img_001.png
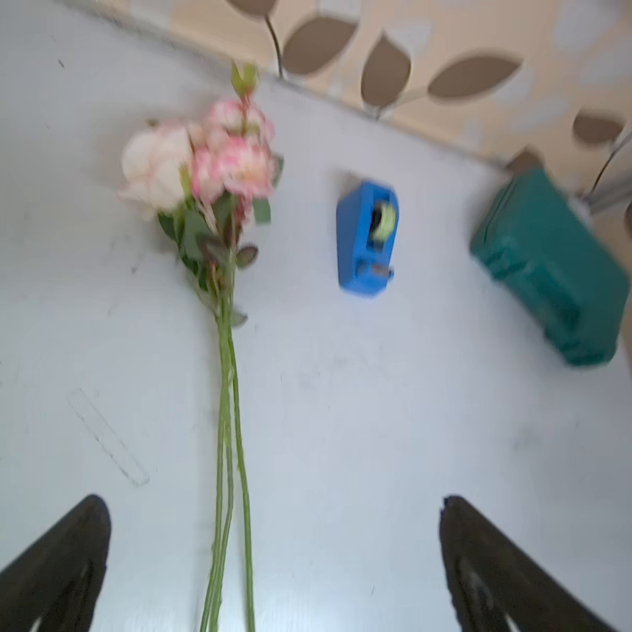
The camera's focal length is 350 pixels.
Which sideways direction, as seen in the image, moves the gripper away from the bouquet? Right.
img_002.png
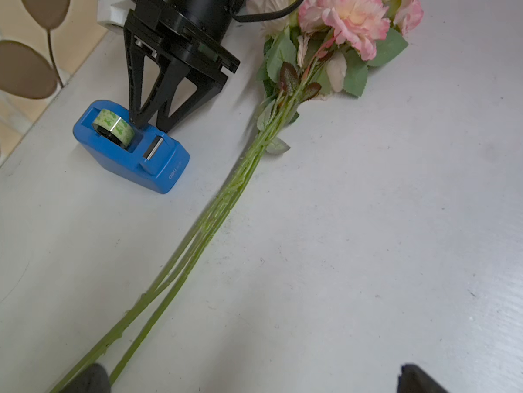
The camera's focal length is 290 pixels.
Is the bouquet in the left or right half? Right.
